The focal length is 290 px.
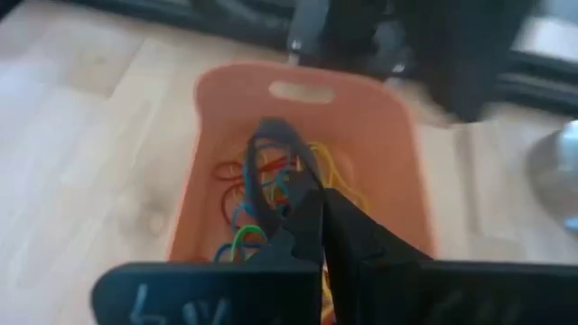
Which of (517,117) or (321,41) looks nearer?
(321,41)

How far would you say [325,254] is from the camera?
0.287ft

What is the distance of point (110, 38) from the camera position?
30.0cm

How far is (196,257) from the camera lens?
199mm

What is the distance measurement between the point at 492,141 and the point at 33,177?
1.341 ft

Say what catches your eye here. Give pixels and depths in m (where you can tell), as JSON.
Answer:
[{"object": "bin", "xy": [379, 135], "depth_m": 0.223}, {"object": "dark rubber band", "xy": [270, 143]}]

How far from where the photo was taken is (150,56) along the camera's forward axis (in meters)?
0.295

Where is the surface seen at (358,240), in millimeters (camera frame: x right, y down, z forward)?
(16, 18, 70)

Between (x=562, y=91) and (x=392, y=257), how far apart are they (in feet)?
1.303

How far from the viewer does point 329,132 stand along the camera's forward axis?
243mm

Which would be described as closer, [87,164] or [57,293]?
[57,293]

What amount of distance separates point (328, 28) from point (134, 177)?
0.223m

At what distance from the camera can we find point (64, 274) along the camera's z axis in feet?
0.626

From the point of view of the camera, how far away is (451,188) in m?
0.264

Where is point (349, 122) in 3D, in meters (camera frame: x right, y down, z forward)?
(0.047, -0.032, 0.230)

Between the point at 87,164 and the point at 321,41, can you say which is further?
the point at 321,41

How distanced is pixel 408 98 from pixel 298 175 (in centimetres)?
16.2

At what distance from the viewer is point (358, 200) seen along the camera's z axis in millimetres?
239
